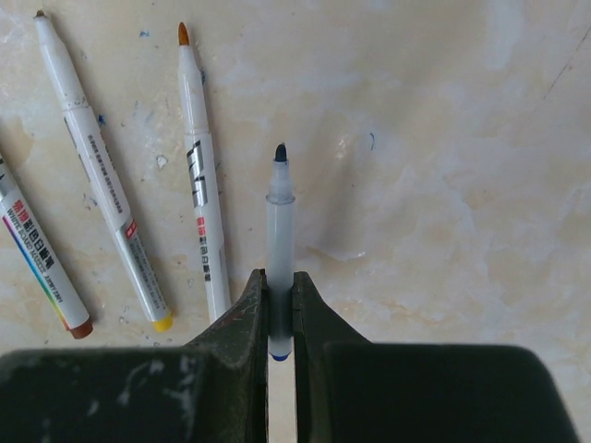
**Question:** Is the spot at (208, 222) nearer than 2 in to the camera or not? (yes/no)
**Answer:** no

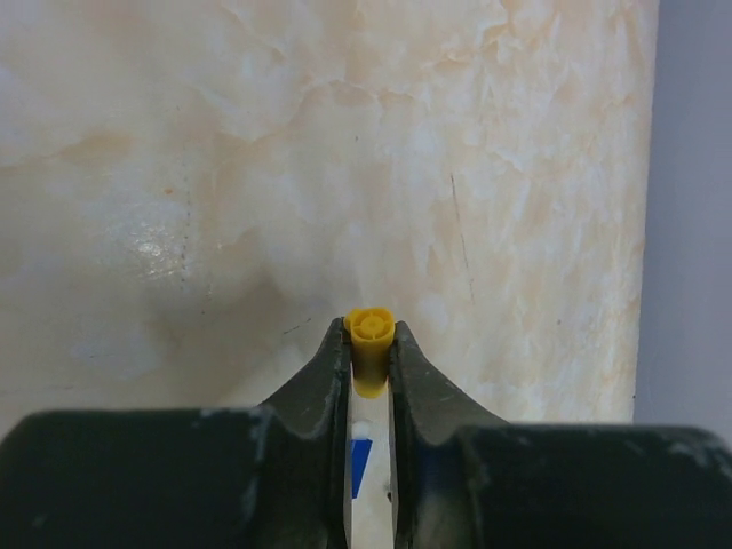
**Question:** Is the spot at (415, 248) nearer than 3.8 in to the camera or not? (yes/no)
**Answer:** no

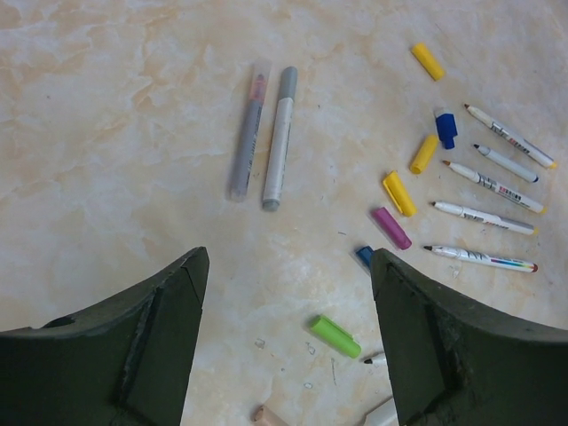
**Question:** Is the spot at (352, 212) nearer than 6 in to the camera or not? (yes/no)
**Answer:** no

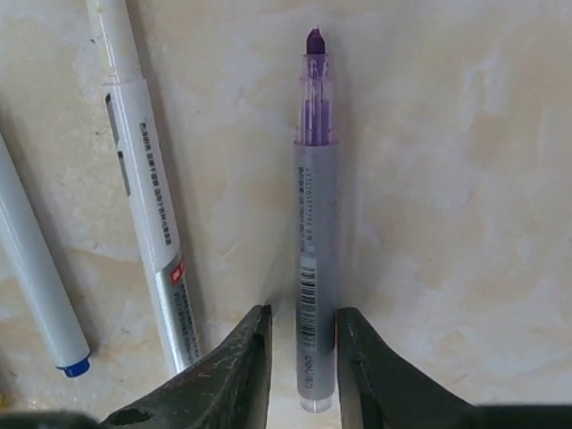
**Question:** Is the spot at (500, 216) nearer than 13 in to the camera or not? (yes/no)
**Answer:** yes

